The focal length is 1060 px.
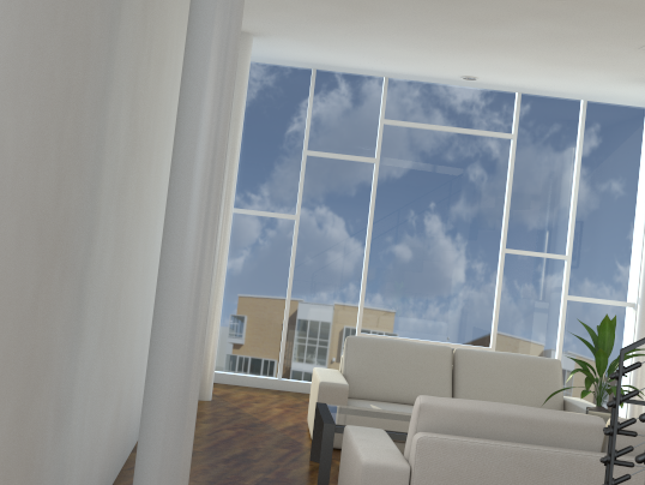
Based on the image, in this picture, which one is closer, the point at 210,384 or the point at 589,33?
the point at 589,33

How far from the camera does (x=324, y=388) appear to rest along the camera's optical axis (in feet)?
18.5

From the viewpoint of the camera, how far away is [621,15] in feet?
18.2

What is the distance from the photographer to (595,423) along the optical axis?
141 inches

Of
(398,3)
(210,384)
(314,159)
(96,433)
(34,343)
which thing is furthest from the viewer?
(314,159)

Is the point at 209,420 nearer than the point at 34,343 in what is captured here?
No

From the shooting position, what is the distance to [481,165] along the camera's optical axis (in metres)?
8.08

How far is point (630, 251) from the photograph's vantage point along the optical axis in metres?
8.16

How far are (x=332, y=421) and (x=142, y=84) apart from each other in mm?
1815

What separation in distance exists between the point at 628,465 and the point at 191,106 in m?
1.44

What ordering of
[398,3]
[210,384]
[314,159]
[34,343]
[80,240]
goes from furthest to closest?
[314,159] → [210,384] → [398,3] → [80,240] → [34,343]

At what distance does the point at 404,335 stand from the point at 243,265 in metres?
1.31

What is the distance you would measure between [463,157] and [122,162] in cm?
505

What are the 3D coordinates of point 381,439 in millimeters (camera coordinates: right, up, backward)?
(214, -718, -3927)

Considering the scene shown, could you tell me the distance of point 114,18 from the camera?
2.78 metres

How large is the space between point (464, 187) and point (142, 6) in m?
5.01

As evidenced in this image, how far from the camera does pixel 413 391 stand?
6.13 m

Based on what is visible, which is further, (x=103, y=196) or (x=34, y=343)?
(x=103, y=196)

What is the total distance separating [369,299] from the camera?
7997 millimetres

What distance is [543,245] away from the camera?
8.11 m

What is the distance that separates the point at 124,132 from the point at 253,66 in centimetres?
479

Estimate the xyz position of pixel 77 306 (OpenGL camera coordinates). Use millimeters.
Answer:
(-636, -167, -2729)

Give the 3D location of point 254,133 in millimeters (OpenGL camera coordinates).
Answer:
(-510, 815, -7942)
